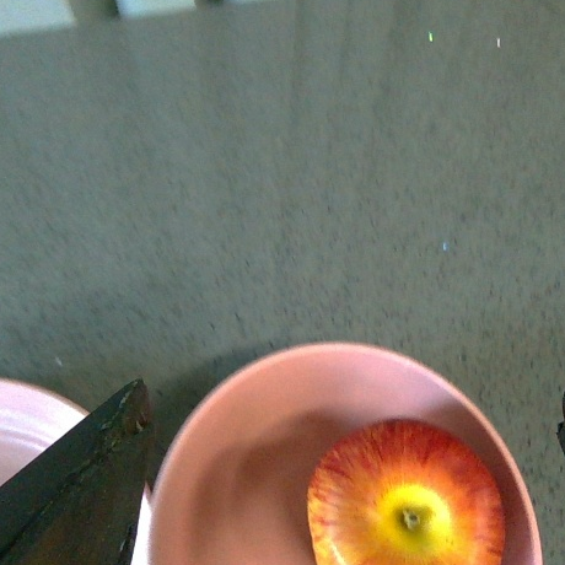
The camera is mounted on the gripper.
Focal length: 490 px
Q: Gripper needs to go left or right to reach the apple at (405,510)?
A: Right
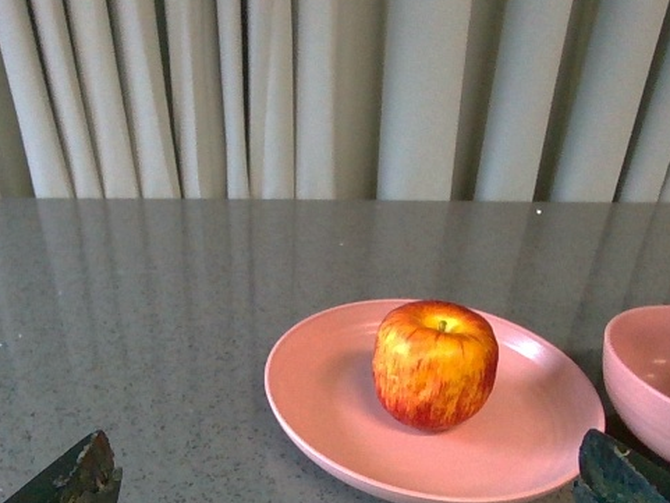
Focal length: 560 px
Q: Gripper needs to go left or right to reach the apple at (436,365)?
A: Right
